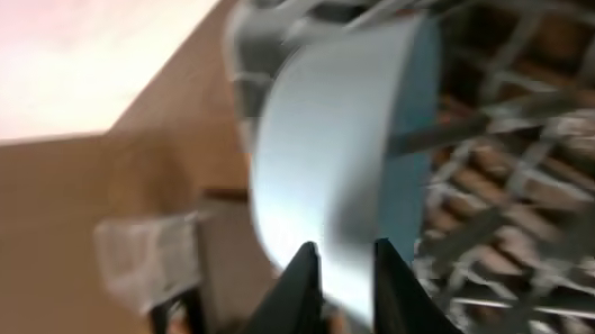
**Question:** Along the gripper's pointing direction, would the grey dishwasher rack at (544, 162) lie beyond a 7 inches advance? Reply YES or NO.
**Answer:** NO.

**Question:** How far does the grey dishwasher rack at (544, 162) sit to either side of the jaws, in inches? No need to be exact. Leave out the unit. Count right as positive.
**Answer:** 4

